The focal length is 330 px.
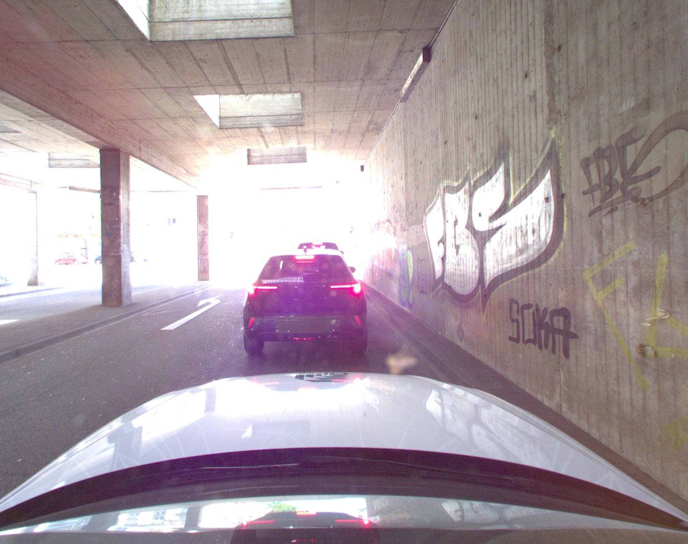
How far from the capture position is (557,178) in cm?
287

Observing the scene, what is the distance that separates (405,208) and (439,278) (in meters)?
2.37

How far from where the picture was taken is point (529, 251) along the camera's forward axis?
3320 millimetres

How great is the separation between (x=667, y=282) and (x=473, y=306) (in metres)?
2.44

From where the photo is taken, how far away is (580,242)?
8.86 feet

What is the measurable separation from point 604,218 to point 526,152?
110 centimetres

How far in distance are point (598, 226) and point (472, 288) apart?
206 centimetres

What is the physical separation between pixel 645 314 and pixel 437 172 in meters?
3.80

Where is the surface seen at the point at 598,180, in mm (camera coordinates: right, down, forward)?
(1813, -654, 2479)

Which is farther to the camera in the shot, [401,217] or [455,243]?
[401,217]

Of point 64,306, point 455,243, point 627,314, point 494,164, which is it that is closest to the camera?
point 627,314

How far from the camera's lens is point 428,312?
627 centimetres

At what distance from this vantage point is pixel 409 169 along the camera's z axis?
6.91m

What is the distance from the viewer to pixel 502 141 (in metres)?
3.65

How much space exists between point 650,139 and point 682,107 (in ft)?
0.67

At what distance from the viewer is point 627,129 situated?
225cm

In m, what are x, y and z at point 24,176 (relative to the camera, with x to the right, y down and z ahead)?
(-13.76, -4.03, 12.81)

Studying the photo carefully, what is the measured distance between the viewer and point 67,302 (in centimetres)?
960

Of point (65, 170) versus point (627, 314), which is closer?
point (627, 314)

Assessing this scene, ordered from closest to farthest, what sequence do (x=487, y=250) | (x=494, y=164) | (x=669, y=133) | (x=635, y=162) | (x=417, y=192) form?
(x=669, y=133) → (x=635, y=162) → (x=494, y=164) → (x=487, y=250) → (x=417, y=192)

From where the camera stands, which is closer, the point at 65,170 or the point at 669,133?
the point at 669,133

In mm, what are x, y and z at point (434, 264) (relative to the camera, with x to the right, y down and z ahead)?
(1527, -141, 5830)

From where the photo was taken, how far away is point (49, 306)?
8.94 meters
